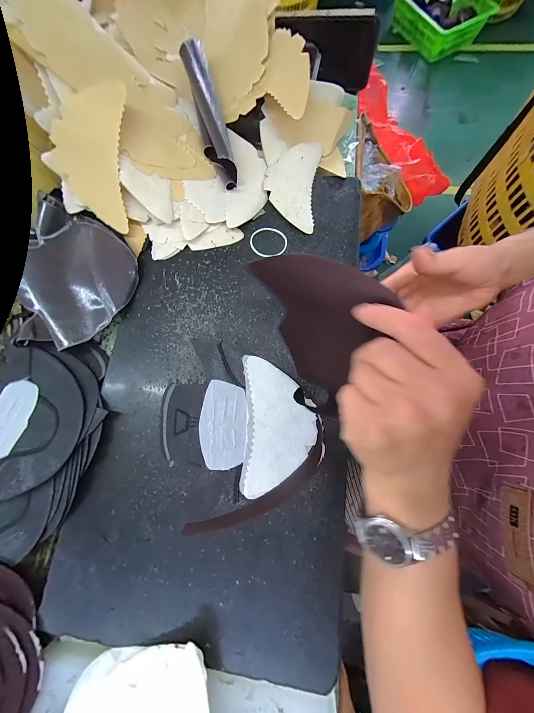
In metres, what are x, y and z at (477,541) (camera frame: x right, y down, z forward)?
(0.165, 0.145, 0.192)

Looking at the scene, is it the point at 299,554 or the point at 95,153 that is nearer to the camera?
the point at 299,554

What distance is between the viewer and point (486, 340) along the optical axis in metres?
0.203

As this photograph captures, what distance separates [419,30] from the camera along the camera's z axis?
1.372 m

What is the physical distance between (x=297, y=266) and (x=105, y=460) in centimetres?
29.4

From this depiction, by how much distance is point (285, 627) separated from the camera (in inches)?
9.33

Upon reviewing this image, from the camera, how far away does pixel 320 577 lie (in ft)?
0.804

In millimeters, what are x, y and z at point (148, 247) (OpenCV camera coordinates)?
(-165, -150, 338)

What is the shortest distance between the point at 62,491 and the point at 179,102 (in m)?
0.494

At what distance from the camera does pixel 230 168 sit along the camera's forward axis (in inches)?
12.44

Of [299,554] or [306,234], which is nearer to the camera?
[299,554]

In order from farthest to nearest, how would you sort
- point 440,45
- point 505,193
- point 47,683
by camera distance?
1. point 440,45
2. point 505,193
3. point 47,683

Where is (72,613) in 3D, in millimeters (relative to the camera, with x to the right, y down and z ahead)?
(-199, 261, 248)

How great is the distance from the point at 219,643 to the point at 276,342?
0.310 metres

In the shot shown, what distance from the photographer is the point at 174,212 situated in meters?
0.323

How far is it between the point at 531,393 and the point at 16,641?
0.491 meters

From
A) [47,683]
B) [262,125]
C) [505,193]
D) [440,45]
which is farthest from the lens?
[440,45]

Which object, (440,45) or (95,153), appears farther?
(440,45)

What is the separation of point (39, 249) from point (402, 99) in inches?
78.62

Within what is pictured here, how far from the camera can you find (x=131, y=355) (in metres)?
0.308

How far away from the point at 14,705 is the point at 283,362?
40.7cm

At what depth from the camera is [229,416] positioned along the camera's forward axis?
28.1 cm

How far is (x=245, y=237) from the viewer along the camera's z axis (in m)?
0.342
